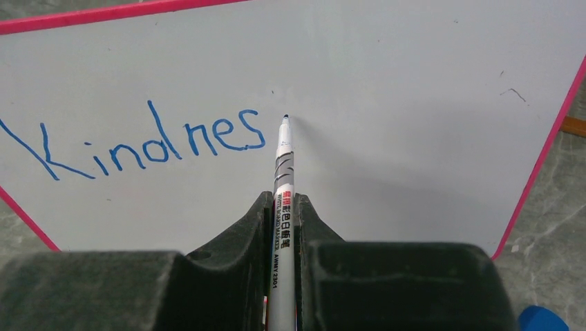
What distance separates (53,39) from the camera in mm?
160

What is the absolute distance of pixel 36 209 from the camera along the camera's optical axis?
0.224 m

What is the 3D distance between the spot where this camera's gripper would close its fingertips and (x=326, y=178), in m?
0.088

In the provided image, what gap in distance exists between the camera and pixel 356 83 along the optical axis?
0.626ft

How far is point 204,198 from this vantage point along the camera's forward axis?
233 mm

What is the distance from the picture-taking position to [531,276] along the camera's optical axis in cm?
36.0

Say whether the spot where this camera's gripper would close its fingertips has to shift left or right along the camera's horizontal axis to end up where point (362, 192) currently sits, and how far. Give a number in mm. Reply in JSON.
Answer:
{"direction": "right", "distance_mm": 58}

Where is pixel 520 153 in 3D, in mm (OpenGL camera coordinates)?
(179, 9, -240)

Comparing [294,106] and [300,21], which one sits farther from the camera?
[294,106]

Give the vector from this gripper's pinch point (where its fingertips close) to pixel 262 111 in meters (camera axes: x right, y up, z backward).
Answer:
(-0.017, 0.053, -0.046)

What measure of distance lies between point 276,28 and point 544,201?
417mm

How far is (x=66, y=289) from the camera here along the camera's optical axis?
32 mm

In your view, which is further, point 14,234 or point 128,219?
point 14,234

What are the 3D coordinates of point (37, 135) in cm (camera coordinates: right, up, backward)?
(-16.7, 1.8, -19.0)

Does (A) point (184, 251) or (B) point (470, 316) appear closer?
(B) point (470, 316)

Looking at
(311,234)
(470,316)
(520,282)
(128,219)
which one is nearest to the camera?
(470,316)

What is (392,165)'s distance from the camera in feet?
0.762

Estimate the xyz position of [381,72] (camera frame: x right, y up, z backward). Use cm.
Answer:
(5.2, 5.8, -18.8)

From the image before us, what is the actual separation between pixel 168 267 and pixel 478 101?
22.8 cm

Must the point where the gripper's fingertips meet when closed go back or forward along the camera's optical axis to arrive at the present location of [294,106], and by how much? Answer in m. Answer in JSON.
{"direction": "forward", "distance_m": 0.046}

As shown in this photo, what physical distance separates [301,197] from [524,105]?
187 millimetres

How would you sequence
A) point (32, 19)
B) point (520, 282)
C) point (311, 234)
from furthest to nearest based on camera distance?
point (520, 282) > point (32, 19) > point (311, 234)

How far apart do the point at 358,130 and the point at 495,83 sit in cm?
9.7

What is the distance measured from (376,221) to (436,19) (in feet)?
0.543

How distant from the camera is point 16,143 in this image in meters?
0.192

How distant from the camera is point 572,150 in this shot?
1.331ft

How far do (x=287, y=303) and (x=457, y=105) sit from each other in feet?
0.597
